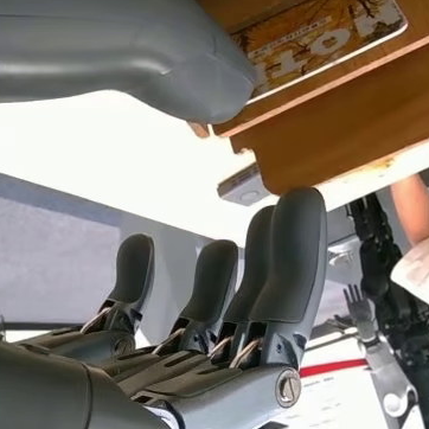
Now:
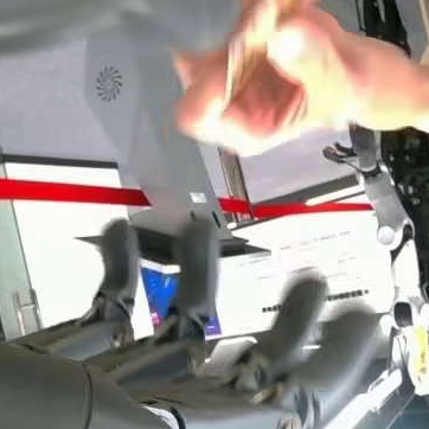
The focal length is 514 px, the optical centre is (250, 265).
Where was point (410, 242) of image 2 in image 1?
[415, 408]
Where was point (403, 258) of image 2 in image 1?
[410, 424]
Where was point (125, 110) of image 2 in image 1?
[155, 303]
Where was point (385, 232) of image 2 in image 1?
[391, 400]
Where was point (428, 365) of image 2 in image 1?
out of view
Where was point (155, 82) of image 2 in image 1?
[183, 279]
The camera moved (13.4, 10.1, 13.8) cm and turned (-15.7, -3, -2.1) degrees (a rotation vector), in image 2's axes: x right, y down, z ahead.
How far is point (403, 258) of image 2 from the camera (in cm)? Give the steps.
Same point in image 1: (410, 424)
Lens distortion: small
With the camera's turn undone = (410, 424) rotated by (15.7, 3, 2.1) degrees = (429, 286)
Shift in y = 286 - 258 = 28 px
Pixels from centre = 286 - 265 = 21 px
Depth = (focal length * move down - pixels from centre * move ahead) / shift = (514 * 10.1 - 21 * 13.8) / 28 = (5191.4 - 289.8) / 28 = 4901.6 / 28 = 175.1 cm
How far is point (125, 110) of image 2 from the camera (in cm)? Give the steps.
Same point in image 1: (155, 303)
Lens distortion: small
With the camera's turn undone = (155, 303) rotated by (15.7, 3, 2.1) degrees = (183, 158)
Shift in x = 183 - 125 = 58 px
Pixels from centre = 183 - 250 = -67 px
Depth = (focal length * move right - pixels from centre * move ahead) / shift = (514 * 13.4 - (-67) * 13.8) / 58 = (6887.6 - (-924.6)) / 58 = 7812.2 / 58 = 134.7 cm
